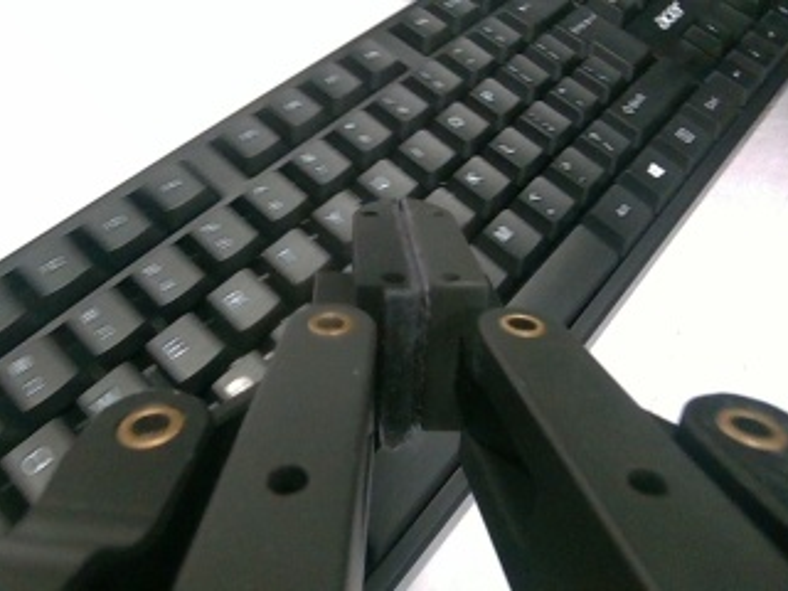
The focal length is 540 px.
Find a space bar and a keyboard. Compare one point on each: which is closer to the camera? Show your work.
Space bar: pixel (567, 279), depth: about 15.4 cm
Keyboard: pixel (550, 116), depth: about 18.1 cm
Comparison: 15.4 < 18.1
Closer to the camera: space bar
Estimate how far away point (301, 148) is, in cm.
16.3
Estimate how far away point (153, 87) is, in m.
0.199
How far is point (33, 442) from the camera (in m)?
0.117
